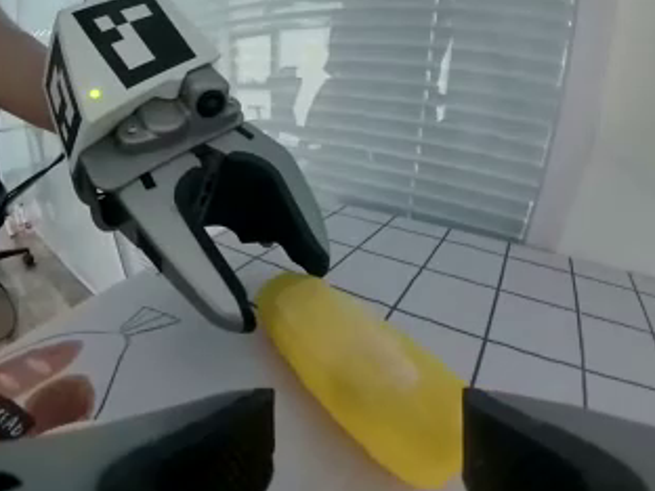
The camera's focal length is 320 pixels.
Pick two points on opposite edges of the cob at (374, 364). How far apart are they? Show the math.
Actual span: about 5.0 cm
Endpoints: (330, 415), (402, 333)
Span in pixels = sqrt((402 - 330)^2 + (415 - 333)^2) = 109 px
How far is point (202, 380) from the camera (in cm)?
16.1
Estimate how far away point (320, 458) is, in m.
0.13
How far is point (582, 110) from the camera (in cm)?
25.7
